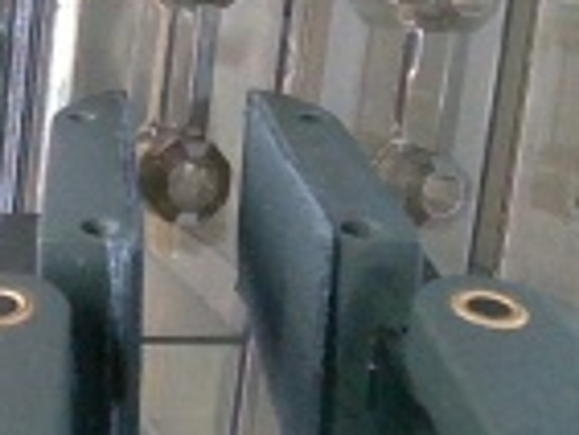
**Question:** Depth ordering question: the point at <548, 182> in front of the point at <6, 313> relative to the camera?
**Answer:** no

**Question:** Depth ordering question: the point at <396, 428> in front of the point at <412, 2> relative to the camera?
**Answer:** yes

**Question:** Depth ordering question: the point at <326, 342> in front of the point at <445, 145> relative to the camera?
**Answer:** yes

